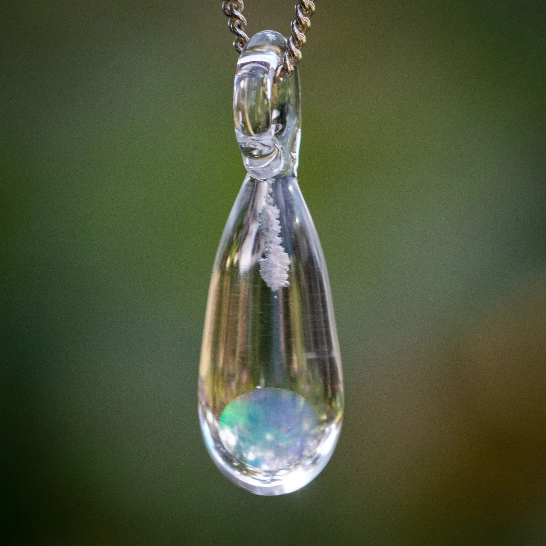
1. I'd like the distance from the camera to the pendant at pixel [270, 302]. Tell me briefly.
Roughly 7.4cm from the viewpoint.
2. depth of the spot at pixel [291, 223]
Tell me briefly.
Approximately 7.5cm.
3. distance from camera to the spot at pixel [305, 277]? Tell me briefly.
7.5cm or so.
